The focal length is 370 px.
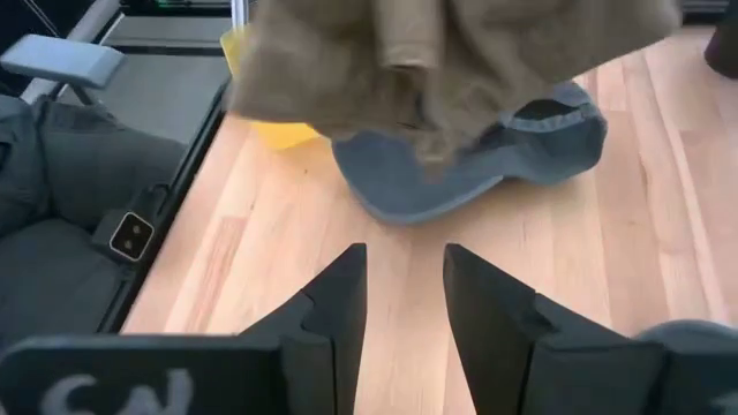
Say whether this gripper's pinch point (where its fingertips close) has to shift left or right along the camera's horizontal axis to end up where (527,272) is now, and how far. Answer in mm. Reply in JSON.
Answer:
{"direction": "right", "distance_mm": 146}

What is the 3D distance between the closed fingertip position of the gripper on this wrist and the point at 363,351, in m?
0.269

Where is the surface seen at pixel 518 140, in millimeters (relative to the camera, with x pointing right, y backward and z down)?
(155, -387, -68)

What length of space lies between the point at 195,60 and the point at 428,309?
2113 mm

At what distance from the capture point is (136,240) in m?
0.406

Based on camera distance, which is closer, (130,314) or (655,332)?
(655,332)

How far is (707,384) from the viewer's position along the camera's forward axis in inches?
1.35

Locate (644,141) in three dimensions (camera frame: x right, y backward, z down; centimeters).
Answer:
(31.6, -42.5, -7.3)

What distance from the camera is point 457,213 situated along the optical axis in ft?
1.344

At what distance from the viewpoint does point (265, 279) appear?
15.69 inches

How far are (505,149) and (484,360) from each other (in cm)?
34.9

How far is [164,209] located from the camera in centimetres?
44.7

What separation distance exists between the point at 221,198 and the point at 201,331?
15.7 centimetres

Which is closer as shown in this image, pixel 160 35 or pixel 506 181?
pixel 506 181

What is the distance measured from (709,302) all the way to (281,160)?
0.463 meters

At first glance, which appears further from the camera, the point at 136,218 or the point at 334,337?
the point at 136,218

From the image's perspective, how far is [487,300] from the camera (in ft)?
0.244

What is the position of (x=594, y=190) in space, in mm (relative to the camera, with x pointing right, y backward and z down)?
(244, -402, -15)

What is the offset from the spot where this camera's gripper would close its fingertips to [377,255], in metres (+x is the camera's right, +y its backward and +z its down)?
(-0.001, -0.288, 0.035)

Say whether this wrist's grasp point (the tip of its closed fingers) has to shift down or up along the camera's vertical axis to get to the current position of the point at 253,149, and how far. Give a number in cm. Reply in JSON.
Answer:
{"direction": "up", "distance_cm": 9.2}

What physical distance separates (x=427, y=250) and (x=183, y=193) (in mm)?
311

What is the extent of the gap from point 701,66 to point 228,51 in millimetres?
618

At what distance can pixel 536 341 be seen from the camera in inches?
2.30

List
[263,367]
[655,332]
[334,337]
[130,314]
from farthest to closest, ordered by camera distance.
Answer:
[130,314] > [655,332] > [334,337] > [263,367]

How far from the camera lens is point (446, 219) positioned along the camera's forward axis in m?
0.408

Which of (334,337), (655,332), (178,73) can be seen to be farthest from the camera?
(178,73)

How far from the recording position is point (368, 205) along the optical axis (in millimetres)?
408
